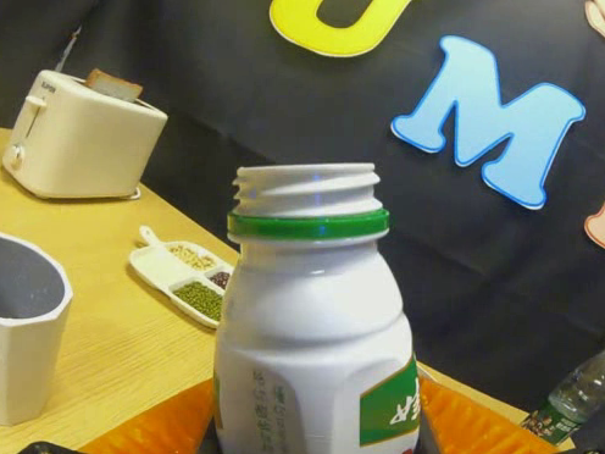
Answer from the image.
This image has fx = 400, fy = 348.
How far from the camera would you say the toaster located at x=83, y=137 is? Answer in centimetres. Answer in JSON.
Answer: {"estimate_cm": 47.1}
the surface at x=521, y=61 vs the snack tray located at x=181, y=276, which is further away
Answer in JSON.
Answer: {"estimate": "surface at x=521, y=61"}
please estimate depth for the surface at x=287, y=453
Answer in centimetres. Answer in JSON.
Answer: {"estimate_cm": 8.7}
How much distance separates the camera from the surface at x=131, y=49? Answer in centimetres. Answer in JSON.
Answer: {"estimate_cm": 87.9}
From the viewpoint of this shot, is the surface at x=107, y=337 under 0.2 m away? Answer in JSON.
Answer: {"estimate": false}
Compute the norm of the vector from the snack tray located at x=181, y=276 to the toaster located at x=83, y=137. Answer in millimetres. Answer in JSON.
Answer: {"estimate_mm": 256}
